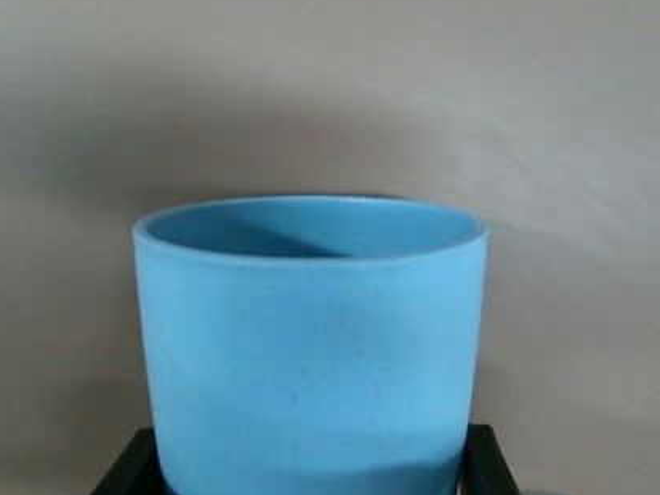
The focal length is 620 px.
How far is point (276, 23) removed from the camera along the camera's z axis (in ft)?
0.529

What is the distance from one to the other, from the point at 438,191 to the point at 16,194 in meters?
0.114

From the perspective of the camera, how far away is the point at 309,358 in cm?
10.7

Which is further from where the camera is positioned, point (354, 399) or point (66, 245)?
point (66, 245)

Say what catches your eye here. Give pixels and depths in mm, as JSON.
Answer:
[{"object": "cup", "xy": [309, 362], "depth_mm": 107}]

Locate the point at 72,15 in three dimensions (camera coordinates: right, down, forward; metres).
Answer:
(-0.067, -0.061, 0.162)

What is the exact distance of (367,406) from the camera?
11.2 centimetres

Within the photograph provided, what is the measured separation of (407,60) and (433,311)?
79 mm

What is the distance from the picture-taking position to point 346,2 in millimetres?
160

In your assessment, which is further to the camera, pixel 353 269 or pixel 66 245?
pixel 66 245

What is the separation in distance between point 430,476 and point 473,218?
0.202 feet

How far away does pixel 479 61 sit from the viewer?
162mm

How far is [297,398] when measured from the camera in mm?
109

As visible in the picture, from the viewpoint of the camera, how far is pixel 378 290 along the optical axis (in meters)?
0.105

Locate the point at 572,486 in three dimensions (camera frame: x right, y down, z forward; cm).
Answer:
(7.2, 7.0, 18.1)

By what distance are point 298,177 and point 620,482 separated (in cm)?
13.0

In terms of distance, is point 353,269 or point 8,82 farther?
point 8,82

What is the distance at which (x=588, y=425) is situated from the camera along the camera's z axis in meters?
0.178
